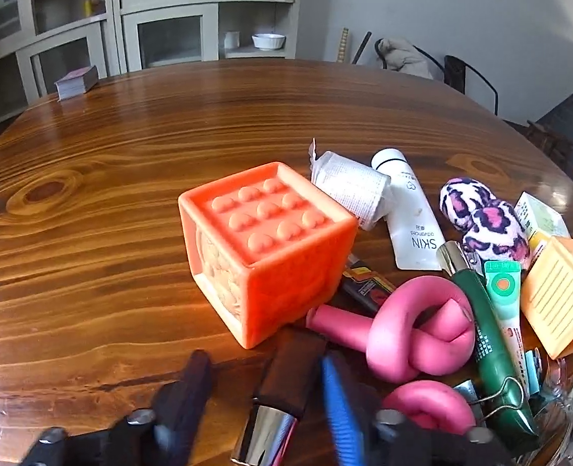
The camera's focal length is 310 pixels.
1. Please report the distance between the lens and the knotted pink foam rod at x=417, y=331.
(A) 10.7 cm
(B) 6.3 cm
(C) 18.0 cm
A
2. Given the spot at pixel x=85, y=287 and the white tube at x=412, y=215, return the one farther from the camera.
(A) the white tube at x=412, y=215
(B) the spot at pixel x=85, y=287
A
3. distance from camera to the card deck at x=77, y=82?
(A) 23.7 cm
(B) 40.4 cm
B
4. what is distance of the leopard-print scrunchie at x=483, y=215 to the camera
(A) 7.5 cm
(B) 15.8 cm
B
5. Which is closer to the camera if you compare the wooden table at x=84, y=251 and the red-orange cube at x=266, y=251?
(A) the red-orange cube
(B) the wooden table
A
